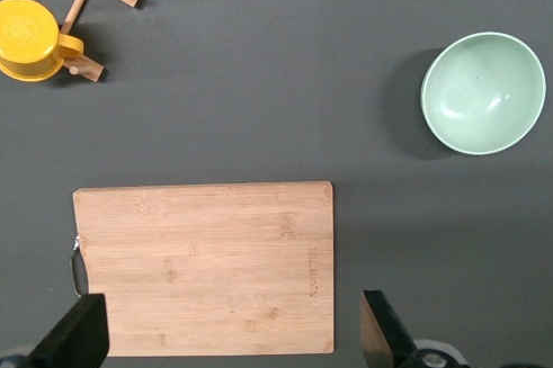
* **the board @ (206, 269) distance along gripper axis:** 15.6 in
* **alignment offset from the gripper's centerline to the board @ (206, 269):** left: 2.6 in, down: 4.8 in
